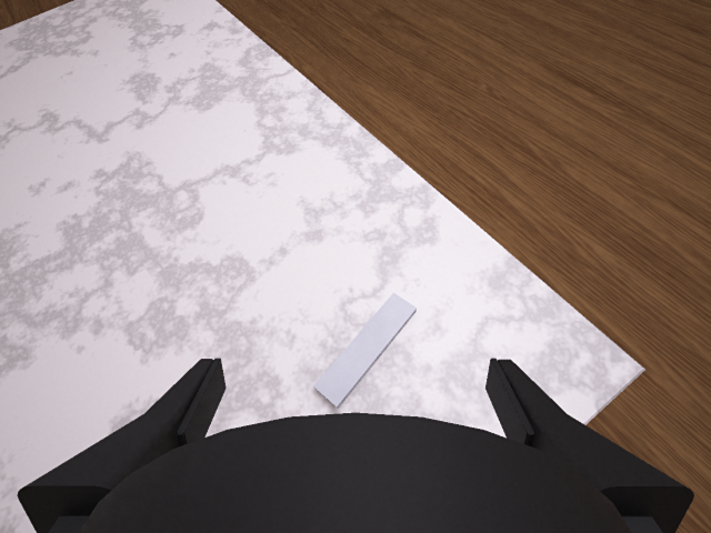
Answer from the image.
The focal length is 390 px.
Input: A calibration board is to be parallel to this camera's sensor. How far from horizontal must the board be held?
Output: 31 degrees.
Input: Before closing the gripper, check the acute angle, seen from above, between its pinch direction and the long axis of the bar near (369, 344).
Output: 50 degrees.
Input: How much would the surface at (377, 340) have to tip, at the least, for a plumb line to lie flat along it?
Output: 90 degrees.
